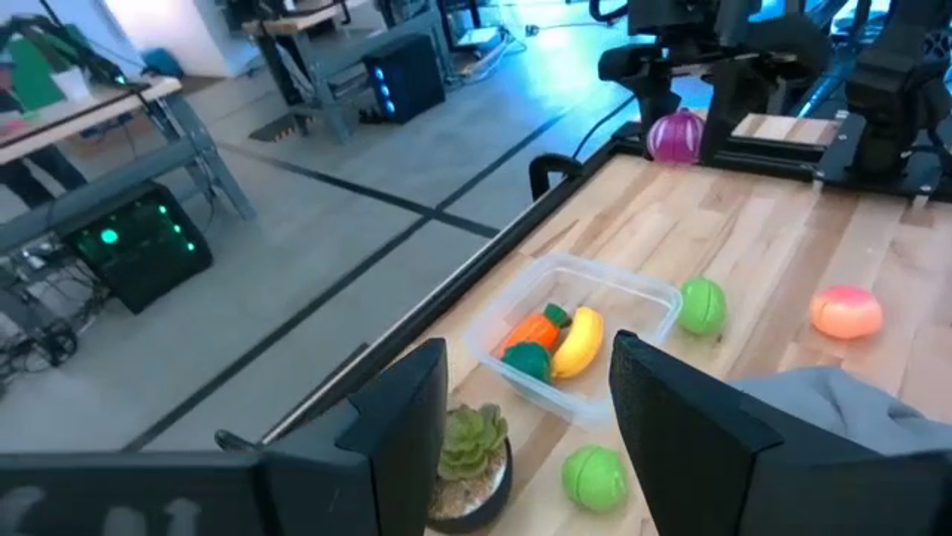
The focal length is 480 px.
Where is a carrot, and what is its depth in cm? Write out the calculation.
Location: (537, 329)
Edge pixels: (523, 320), (552, 349)
Size in pixels = sqrt((552 - 523)^2 + (349 - 320)^2) = 41 px
Physical size: about 4.4 cm
Depth = focal length * physical size / size in pixels = 480 * 4.4 / 41 = 51.5 cm
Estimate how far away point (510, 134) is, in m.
2.988
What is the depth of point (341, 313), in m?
2.017
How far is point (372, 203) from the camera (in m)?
2.714
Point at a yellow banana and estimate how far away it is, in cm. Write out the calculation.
Location: (576, 352)
Edge pixels: (563, 377), (596, 313)
Size in pixels = sqrt((596 - 563)^2 + (377 - 313)^2) = 72 px
Physical size: about 7.8 cm
Depth = focal length * physical size / size in pixels = 480 * 7.8 / 72 = 52.0 cm
